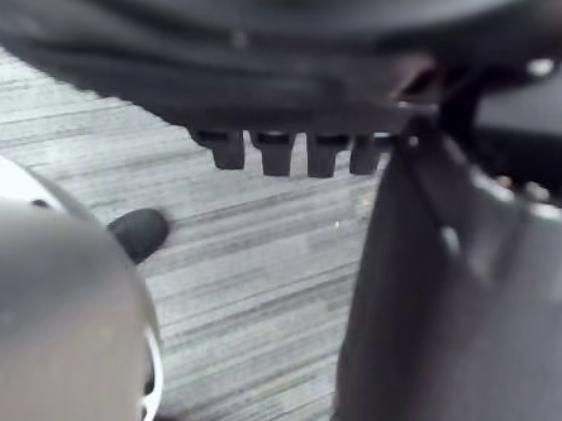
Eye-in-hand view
Q1. Can you measure the spot at (81, 97) to the spot at (29, 290)? Report lengths in inches. Answer in JSON.
A1. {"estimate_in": 20.5}

Q2. Would the spot at (322, 171) be more than 10 inches from the camera in this shot? Answer in JSON.
A2. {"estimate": false}

Q3. Where along the depth axis is the spot at (206, 341), counting from the camera? Report lengths in inches. Answer in JSON.
A3. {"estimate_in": 23.7}

Q4. What distance separates the spot at (27, 414) from the camera? Report lengths in inches. Answer in JSON.
A4. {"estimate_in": 4.0}

Q5. is the spot at (29, 290) behind the spot at (81, 97) depth-wise
Answer in JSON.
A5. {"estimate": false}

Q6. please estimate depth for the spot at (257, 252)
Report lengths in inches. Answer in JSON.
A6. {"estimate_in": 24.7}

